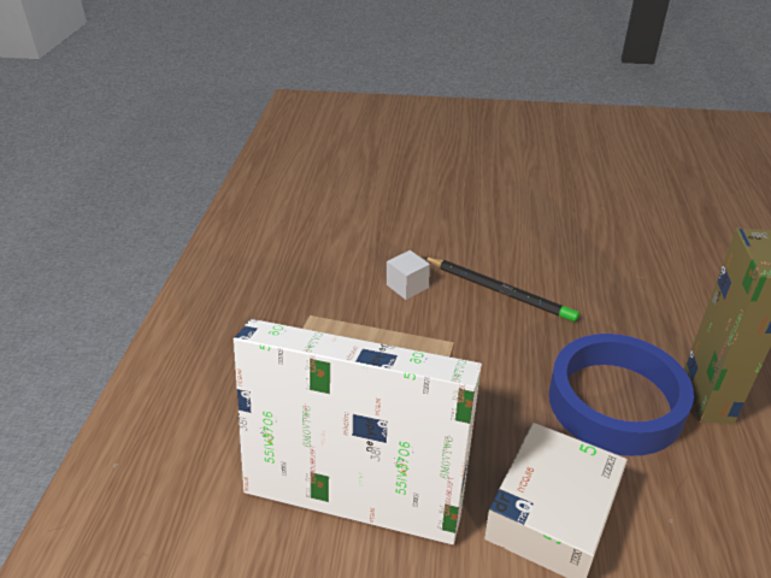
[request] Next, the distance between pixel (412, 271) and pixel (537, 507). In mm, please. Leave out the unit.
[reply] 238
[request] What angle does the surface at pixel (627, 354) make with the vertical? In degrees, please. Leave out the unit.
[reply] 0
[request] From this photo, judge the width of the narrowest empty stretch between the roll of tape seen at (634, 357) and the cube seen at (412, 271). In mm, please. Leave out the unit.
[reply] 136
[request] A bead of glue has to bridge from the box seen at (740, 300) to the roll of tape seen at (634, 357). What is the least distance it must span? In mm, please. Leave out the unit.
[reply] 8
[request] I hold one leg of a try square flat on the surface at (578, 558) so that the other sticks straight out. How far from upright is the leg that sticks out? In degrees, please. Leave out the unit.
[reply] 90
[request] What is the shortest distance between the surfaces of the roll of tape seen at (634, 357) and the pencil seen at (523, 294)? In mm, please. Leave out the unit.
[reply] 37
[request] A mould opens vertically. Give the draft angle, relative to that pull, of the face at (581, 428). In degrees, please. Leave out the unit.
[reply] 0
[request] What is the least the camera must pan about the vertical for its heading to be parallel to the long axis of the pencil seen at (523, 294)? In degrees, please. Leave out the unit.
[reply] 56
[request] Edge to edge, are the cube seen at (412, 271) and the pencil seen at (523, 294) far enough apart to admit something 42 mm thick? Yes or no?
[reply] No.
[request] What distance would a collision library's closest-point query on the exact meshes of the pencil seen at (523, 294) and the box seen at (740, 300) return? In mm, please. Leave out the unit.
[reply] 88
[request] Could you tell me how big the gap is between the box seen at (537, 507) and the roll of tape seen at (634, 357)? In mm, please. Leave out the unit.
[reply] 26
